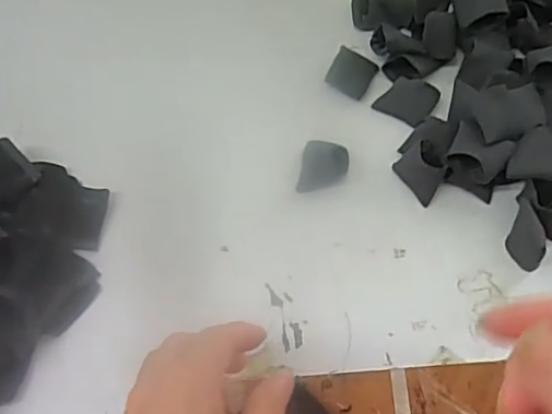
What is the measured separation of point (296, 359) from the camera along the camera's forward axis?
393 mm

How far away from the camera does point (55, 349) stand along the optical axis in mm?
412

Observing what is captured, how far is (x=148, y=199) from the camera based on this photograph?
1.562 ft

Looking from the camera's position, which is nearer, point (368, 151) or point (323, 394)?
point (323, 394)

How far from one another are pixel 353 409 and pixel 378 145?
0.206 m

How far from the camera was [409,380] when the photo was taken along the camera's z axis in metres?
0.366

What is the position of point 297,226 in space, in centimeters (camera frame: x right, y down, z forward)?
(1.7, 1.5, 44.8)

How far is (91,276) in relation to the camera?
1.436 ft

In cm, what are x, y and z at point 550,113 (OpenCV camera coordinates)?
(21.2, -7.3, 46.0)

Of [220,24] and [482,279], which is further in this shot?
[220,24]

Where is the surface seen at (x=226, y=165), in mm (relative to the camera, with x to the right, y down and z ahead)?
(-38, -32, 488)

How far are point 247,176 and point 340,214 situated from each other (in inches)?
3.19

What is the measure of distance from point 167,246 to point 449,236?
0.674 feet

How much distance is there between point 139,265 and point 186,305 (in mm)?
49

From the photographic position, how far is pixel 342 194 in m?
0.457

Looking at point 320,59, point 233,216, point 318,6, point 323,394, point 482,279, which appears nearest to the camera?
point 323,394

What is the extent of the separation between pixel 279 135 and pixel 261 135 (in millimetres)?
14

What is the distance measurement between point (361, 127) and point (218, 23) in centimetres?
22.0

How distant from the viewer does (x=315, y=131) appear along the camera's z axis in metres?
0.493

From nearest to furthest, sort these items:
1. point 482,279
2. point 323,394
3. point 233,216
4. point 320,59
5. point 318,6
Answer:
point 323,394 → point 482,279 → point 233,216 → point 320,59 → point 318,6

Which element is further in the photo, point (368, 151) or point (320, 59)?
point (320, 59)

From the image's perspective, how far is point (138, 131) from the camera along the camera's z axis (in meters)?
0.530

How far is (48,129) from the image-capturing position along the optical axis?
1.757 feet
